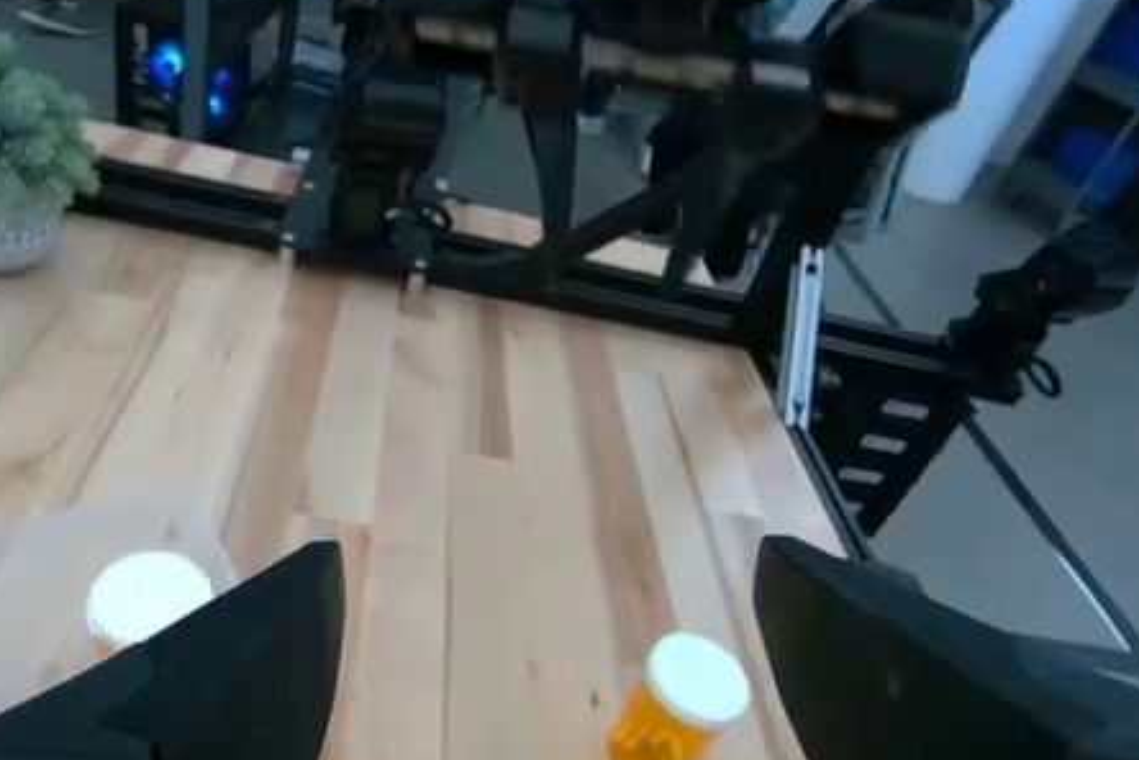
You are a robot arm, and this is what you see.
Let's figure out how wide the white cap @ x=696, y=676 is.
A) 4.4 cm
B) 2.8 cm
A)
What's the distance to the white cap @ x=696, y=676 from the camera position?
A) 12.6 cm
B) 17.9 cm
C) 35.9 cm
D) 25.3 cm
C)
